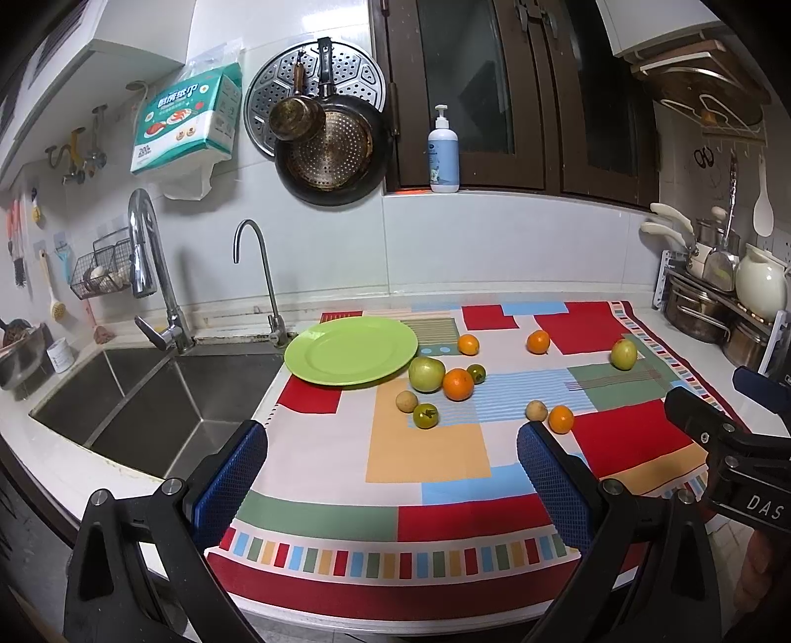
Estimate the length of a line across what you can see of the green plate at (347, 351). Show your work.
Physical size: about 21.9 cm
Edges: (285, 359), (417, 343)
Size in the image = sqrt((417 - 285)^2 + (359 - 343)^2) = 133 px
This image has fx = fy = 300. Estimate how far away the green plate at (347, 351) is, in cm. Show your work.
Depth = focal length * physical size / size in the image = 300 * 21.9 / 133 = 49.4 cm
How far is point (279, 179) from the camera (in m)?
0.531
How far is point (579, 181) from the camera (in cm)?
55.8
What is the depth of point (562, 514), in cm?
6.8
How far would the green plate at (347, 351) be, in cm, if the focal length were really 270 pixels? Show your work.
Depth = focal length * physical size / size in the image = 270 * 21.9 / 133 = 44.5 cm
